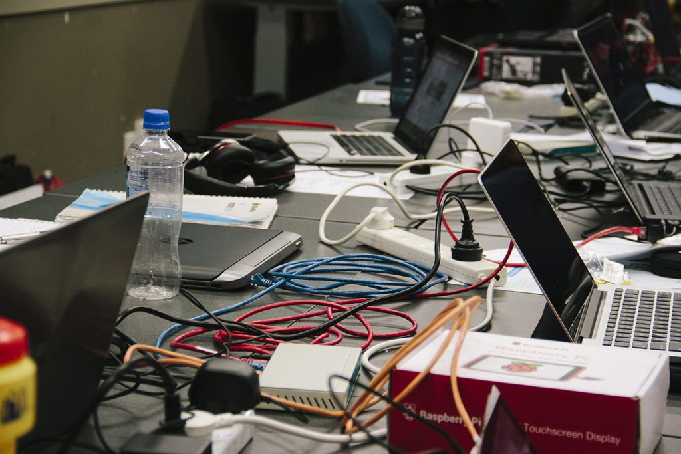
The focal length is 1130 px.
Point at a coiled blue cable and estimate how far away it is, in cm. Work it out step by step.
Location: (336, 282)
Edges: (160, 334), (444, 274)
Span in pixels = √((444 - 160)² + (334 - 274)²) = 290 px
True span ≈ 35.0 cm
Depth = focal length × true span / span in pixels = 1130 × 35.0 / 290 = 136.4 cm
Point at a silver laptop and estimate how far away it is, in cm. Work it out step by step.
Location: (408, 124)
Edges: (303, 163), (476, 56)
Span in pixels = √((476 - 303)² + (163 - 56)²) = 203 px
True span ≈ 35.3 cm
Depth = focal length × true span / span in pixels = 1130 × 35.3 / 203 = 196.5 cm
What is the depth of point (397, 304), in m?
1.28
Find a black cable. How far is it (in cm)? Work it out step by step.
Location: (380, 297)
Edges: (277, 340), (450, 197)
Span in pixels = √((450 - 277)² + (340 - 197)²) = 224 px
True span ≈ 24.9 cm
Depth = focal length × true span / span in pixels = 1130 × 24.9 / 224 = 125.6 cm
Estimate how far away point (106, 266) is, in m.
0.97
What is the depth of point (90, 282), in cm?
95.4
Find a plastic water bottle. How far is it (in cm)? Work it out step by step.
Location: (161, 208)
Edges: (157, 109), (157, 298)
Span in pixels = 298 - 109 = 189 px
True span ≈ 22.5 cm
Depth = focal length × true span / span in pixels = 1130 × 22.5 / 189 = 134.5 cm
